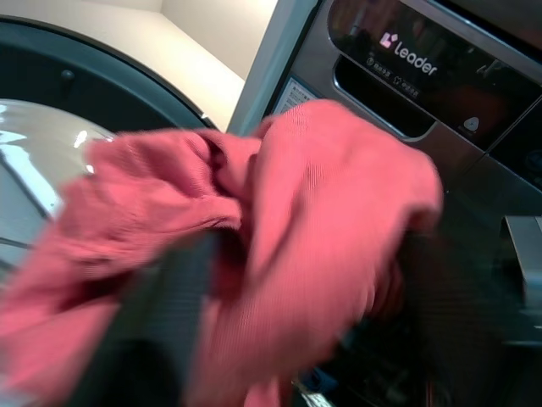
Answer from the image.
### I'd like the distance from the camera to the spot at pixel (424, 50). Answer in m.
0.247 metres

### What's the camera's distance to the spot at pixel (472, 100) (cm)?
23.9 centimetres

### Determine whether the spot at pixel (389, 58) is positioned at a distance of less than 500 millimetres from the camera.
Yes

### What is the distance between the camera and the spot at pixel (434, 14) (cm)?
23.6 centimetres

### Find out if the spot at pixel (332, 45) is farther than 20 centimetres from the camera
Yes

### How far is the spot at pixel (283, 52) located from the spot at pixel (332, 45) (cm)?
4.7 centimetres

